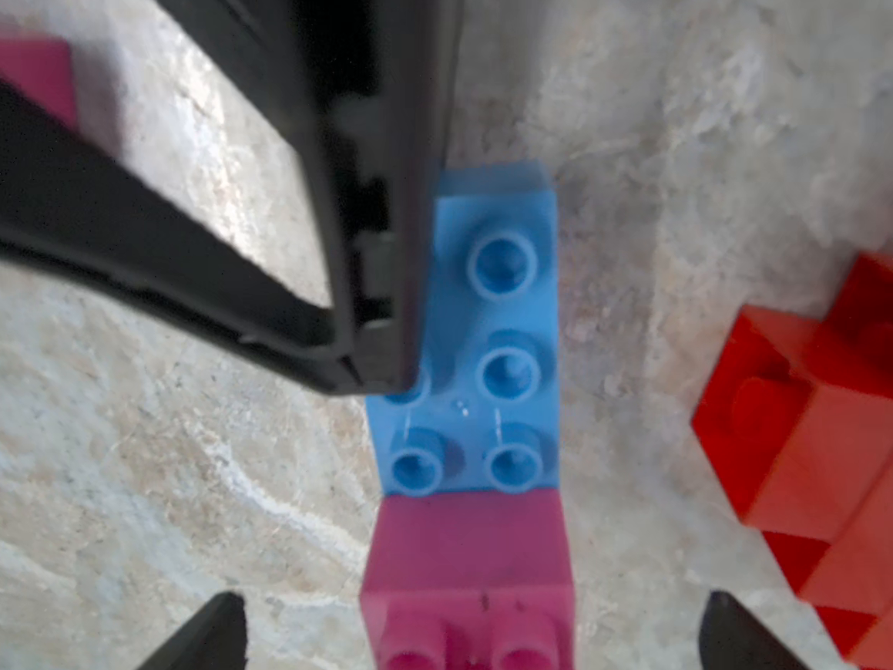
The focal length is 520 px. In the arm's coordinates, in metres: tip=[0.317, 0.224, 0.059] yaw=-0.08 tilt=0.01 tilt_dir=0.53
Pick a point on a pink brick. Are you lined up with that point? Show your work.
Pink brick: at (470, 591)
Where the gripper would land: (487, 620)
Offset right in the image ≈ -0.003 m
Offset up in the image ≈ 0.020 m
Image right, in the arm's axes = (cos(yaw), sin(yaw)) = (cos(-0.08), sin(-0.08)) = (0.997, -0.080)
Image up, in the arm's axes = (-sin(yaw), cos(yaw)) = (0.080, 0.997)
Move = offset right * image right + offset up * image up = -0.003 * (0.997, -0.080) + 0.020 * (0.080, 0.997) = (-0.001, 0.020) m
New position = tip + move = (0.317, 0.224) + (-0.001, 0.020) = (0.316, 0.244) m
Distance to move = sqrt((-0.001)^2 + 0.020^2) = 0.02002 m
Lined up (within 0.02 m)? 0.02002 >= 0.02, so no
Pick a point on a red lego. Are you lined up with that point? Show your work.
Red lego: at (804, 422)
Where the gripper would land: (487, 620)
Offset right in the image ≈ 0.056 m
Offset up in the image ≈ 0.034 m
Image right, in the arm's axes = (cos(yaw), sin(yaw)) = (cos(-0.08), sin(-0.08)) = (0.997, -0.080)
Image up, in the arm's axes = (-sin(yaw), cos(yaw)) = (0.080, 0.997)
Move = offset right * image right + offset up * image up = 0.056 * (0.997, -0.080) + 0.034 * (0.080, 0.997) = (0.059, 0.029) m
New position = tip + move = (0.317, 0.224) + (0.059, 0.029) = (0.376, 0.253) m
Distance to move = sqrt(0.059^2 + 0.029^2) = 0.066 m
Lined up (within 0.02 m)? 0.066 >= 0.02, so no
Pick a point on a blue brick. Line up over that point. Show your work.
Blue brick: at (470, 431)
Where the gripper would land: (487, 620)
Offset right in the image ≈ -0.003 m
Offset up in the image ≈ 0.035 m
Image right, in the arm's axes = (cos(yaw), sin(yaw)) = (cos(-0.08), sin(-0.08)) = (0.997, -0.080)
Image up, in the arm's axes = (-sin(yaw), cos(yaw)) = (0.080, 0.997)
Move = offset right * image right + offset up * image up = -0.003 * (0.997, -0.080) + 0.035 * (0.080, 0.997) = (0.000, 0.035) m
New position = tip + move = (0.317, 0.224) + (0.000, 0.035) = (0.317, 0.259) m
Distance to move = sqrt(0.000^2 + 0.035^2) = 0.035 m
Lined up before the move (within 0.02 m)? 0.035 >= 0.02, so no
